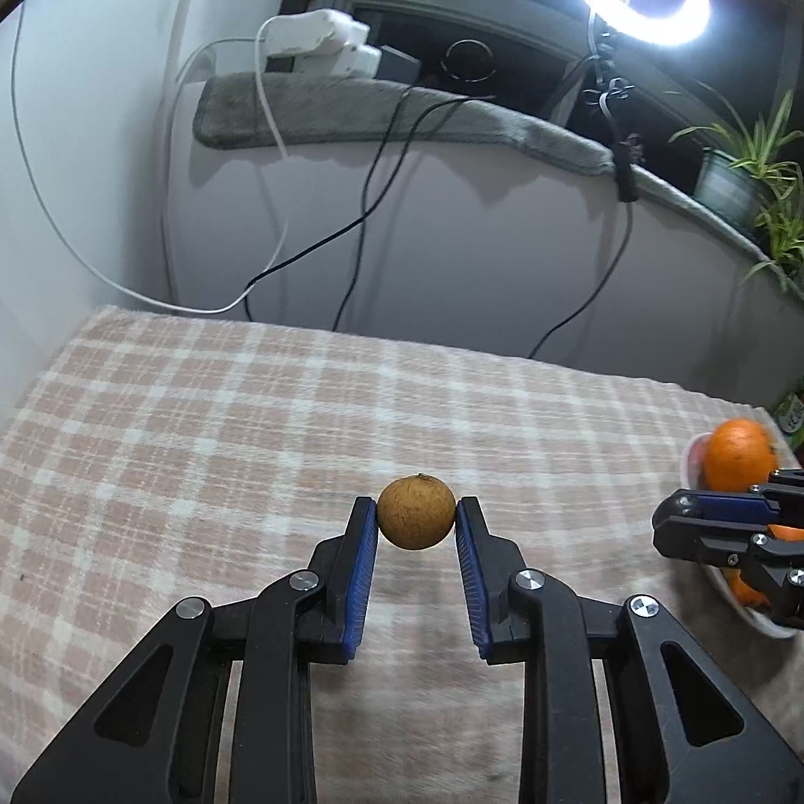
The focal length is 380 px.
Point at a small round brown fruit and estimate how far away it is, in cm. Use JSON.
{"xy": [415, 511], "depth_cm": 11.1}
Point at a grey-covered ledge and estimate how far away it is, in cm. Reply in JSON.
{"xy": [486, 129], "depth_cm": 28.1}
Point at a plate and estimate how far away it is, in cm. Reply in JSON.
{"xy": [692, 457], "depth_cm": 21.9}
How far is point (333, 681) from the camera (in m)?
0.118
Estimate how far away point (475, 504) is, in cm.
11.6
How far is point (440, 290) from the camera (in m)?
0.424
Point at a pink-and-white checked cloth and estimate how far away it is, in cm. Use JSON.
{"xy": [238, 446], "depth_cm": 18.5}
